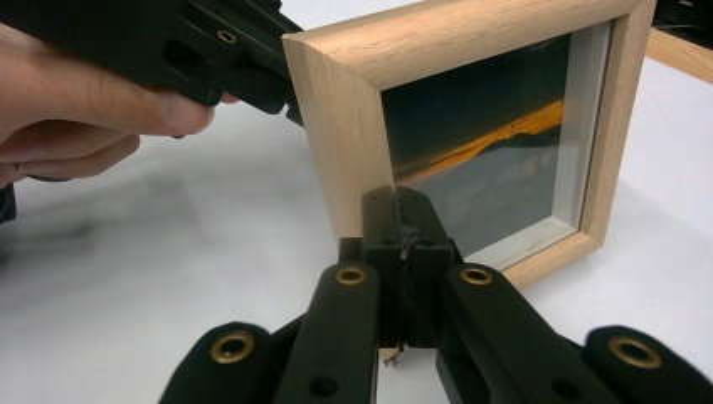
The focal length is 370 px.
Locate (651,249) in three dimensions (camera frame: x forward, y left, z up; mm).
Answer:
(183, -150, -24)

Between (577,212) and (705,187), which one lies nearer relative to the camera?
(577,212)

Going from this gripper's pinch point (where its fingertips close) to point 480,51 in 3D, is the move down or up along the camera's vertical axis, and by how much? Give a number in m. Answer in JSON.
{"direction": "up", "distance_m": 0.043}

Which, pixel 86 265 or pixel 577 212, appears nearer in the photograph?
pixel 577 212

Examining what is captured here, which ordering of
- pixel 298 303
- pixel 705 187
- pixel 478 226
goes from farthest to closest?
1. pixel 705 187
2. pixel 298 303
3. pixel 478 226

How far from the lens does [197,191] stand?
0.706 ft

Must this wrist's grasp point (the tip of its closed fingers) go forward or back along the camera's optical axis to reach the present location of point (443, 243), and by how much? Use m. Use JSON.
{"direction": "back", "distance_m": 0.035}

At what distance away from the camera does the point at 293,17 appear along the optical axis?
0.350m

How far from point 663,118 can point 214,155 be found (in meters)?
0.300

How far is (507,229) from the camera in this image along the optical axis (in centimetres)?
16.0

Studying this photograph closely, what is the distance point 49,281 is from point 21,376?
44mm

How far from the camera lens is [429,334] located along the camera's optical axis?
0.081 meters

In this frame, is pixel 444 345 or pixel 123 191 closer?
pixel 444 345

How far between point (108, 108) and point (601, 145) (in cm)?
17.2

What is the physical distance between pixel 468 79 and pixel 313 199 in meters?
0.122

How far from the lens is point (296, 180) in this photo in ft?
0.718

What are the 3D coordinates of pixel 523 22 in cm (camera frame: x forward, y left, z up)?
(9.1, -4.2, 4.5)

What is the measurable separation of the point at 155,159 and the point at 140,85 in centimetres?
14.3

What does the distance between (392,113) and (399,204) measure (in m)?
0.023

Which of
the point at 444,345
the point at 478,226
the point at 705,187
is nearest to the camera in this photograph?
the point at 444,345

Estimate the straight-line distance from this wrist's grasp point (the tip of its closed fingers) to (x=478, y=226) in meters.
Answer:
0.052

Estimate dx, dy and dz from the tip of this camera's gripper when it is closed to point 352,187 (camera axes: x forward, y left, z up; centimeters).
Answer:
(-2.0, 1.0, 1.0)

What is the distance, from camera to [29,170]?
0.145m

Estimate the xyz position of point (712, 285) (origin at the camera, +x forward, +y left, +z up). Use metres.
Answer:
(0.171, -0.168, -0.039)

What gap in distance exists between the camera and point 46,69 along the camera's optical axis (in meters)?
0.104

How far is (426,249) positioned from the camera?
7.5 centimetres

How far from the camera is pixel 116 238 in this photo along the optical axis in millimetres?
196
